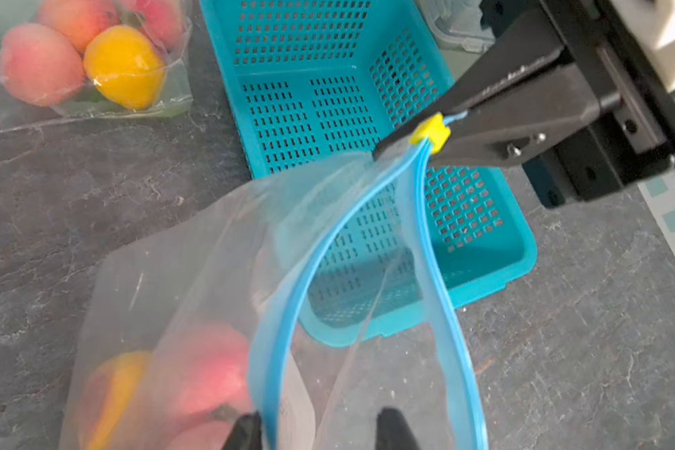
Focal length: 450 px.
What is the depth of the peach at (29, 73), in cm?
38.7
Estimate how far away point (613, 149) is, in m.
0.18
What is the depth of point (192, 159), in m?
0.47
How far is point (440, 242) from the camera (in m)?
0.52
